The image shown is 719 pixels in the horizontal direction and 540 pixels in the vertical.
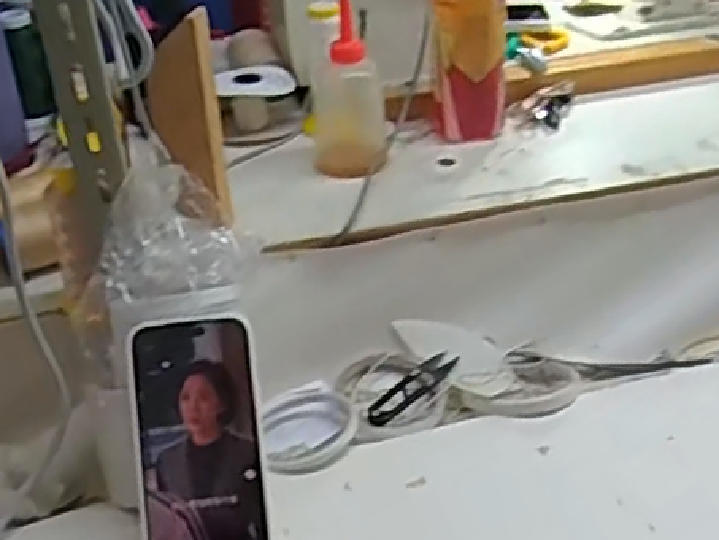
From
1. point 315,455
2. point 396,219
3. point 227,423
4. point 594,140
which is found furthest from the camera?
point 594,140

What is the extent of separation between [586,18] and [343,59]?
1.494 ft

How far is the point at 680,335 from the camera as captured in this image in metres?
0.823

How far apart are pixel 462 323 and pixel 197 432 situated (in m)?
0.288

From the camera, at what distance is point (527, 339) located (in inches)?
31.82

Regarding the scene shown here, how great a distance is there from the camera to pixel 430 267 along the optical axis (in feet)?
2.578

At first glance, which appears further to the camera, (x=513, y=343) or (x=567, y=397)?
(x=513, y=343)

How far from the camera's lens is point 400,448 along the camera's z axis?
68.2 centimetres

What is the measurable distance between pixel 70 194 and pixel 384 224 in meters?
0.254

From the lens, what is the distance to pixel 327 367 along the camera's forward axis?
30.51 inches

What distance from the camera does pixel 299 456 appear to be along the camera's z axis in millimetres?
685

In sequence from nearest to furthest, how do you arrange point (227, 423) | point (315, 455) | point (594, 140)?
1. point (227, 423)
2. point (315, 455)
3. point (594, 140)

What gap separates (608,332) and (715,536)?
0.233 meters

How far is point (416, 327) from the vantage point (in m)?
0.785

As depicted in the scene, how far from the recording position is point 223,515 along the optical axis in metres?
0.582

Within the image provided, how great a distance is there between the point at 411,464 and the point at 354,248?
190mm

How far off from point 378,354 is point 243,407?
212 mm

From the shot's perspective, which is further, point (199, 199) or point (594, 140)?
point (594, 140)

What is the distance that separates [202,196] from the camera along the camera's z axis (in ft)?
2.124

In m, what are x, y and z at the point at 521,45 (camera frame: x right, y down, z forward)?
(0.179, -0.248, 1.050)

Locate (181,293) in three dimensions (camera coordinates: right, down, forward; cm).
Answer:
(-11.9, 1.5, 61.9)

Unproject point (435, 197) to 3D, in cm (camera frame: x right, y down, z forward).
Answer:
(6.4, -6.1, 79.6)

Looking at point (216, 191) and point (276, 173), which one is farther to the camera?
point (276, 173)
